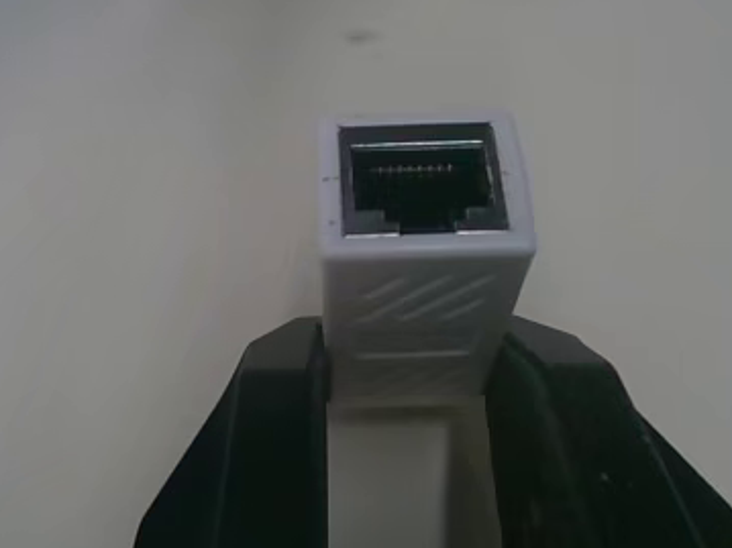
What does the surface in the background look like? It is a plain, pale surface with a small, blurry dark smudge near the top.
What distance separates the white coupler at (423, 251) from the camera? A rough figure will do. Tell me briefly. Close to 78 mm.
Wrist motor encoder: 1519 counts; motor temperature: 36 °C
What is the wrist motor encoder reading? The wrist motor encoder reads 1519 counts.
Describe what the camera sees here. Two dark gripper fingers reach in from the bottom of the view, with a white block-shaped connector between them. The connector has an open socket with a row of thin metal contacts inside, and slanted ridges on its side. Behind it is a plain, pale surface.
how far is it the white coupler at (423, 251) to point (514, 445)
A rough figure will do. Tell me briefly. Estimated: 22 mm.
